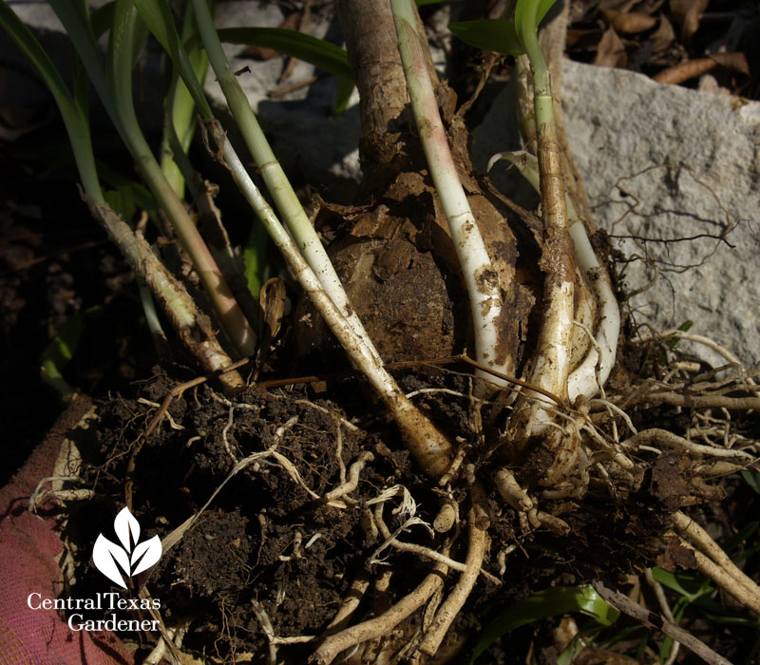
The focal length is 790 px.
Quick one: depth of the green leaf at (288,47) in centimeters? Leave out the unit.

35.3

For my depth test, please say which of the thin fibrous root at (465,578) and the fallen leaf at (703,67) is the farther object.

fallen leaf

